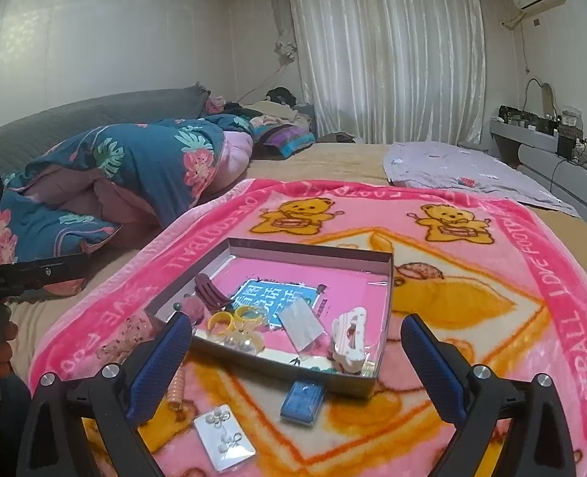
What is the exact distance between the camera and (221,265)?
0.465m

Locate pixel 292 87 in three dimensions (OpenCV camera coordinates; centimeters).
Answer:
(-1.7, -166.5, 253.7)

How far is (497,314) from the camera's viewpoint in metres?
0.267

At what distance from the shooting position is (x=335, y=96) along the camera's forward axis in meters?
2.446

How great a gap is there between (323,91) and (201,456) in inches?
114.82

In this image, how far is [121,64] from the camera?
1223 millimetres

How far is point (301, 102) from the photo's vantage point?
259.1 cm

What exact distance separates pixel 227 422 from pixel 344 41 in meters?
2.970

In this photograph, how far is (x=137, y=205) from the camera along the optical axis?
59.0 centimetres

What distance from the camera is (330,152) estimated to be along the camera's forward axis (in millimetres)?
1370

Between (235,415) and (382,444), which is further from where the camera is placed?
(235,415)

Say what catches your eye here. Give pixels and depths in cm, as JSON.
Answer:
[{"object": "small blue case", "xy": [303, 398], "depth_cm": 20.3}]

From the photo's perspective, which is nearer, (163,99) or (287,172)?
(287,172)

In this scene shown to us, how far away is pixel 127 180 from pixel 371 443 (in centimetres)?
65.6

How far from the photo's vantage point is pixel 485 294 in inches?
12.11

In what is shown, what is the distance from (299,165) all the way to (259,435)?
1100 mm

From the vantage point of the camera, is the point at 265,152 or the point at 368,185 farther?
the point at 265,152

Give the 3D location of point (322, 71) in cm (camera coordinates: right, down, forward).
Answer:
(30.4, -176.7, 233.0)
